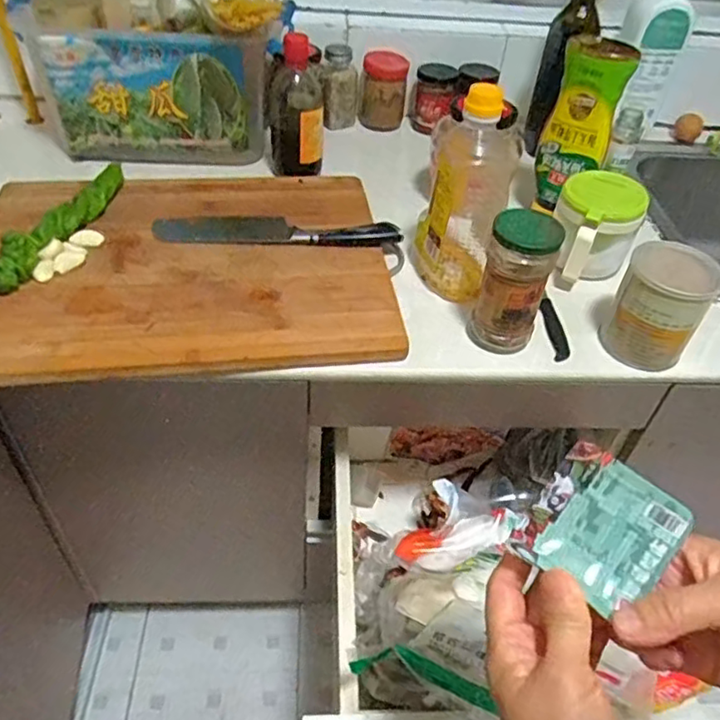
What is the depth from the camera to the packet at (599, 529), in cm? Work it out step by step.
Edges: (540, 490), (662, 575)
Actual size across the view ≈ 7.6 cm
Size in the image = √((662 - 540)² + (575 - 490)²) = 149 px
Focal length ≈ 620 px
Distance = focal length · actual size / size in the image = 620 · 7.6 / 149 = 31.6 cm
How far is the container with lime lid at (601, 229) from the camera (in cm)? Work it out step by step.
Edges: (601, 169), (601, 280)
Actual size across the view ≈ 12.9 cm
Size in the image = 280 - 169 = 111 px
Distance = focal length · actual size / size in the image = 620 · 12.9 / 111 = 72.1 cm
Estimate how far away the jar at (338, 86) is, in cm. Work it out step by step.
Edges: (340, 43), (340, 129)
Actual size across the view ≈ 13.6 cm
Size in the image = 129 - 43 = 86 px
Distance = focal length · actual size / size in the image = 620 · 13.6 / 86 = 98.0 cm
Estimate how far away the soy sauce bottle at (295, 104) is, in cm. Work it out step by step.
Edges: (294, 31), (294, 176)
Actual size across the view ≈ 19.5 cm
Size in the image = 176 - 31 = 145 px
Distance = focal length · actual size / size in the image = 620 · 19.5 / 145 = 83.4 cm
